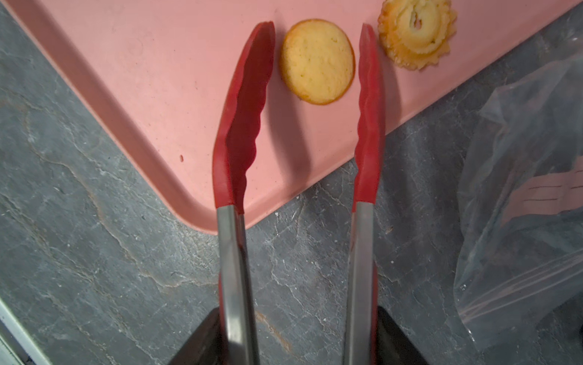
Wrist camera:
### What's the spatial distance between the plain round cookie at <317, 60> and the point at <493, 87>, in millimetres? Return JSON.
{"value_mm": 114}

### What's the range from the camera to the swirled cookie at <417, 22>, in millimetres? Return JSON.
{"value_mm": 136}

### Which of the point at <448, 233> and the point at <47, 129> is at the greater distance from the camera? Return JSON.
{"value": "point at <448, 233>"}

